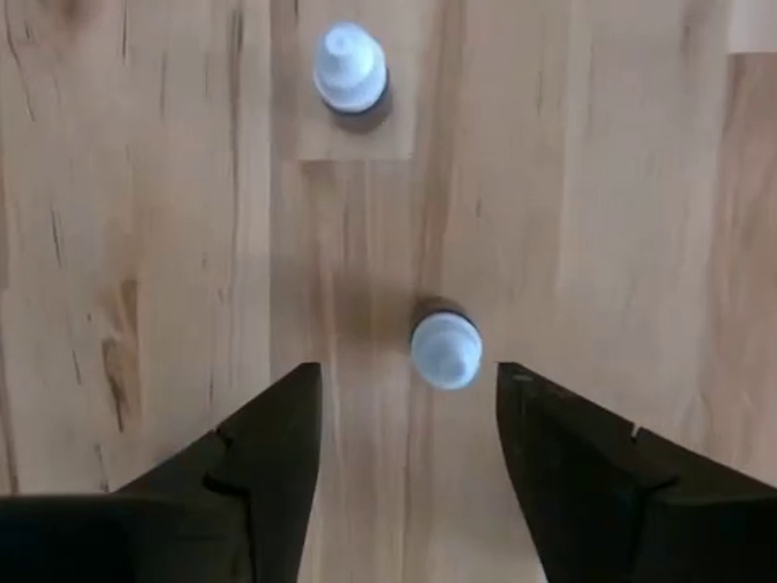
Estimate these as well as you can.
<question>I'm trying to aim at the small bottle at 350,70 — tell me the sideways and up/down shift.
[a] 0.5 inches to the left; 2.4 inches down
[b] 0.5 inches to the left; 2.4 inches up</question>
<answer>b</answer>
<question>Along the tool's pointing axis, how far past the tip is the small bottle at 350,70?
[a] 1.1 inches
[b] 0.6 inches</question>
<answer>a</answer>
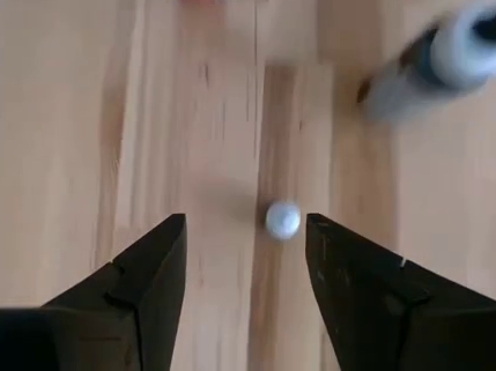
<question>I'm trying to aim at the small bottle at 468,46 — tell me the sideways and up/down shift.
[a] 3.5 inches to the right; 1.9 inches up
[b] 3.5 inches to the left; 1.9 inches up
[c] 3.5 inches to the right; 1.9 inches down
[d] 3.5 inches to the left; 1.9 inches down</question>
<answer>a</answer>
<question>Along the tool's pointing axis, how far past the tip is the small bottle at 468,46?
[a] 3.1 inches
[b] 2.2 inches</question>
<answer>b</answer>
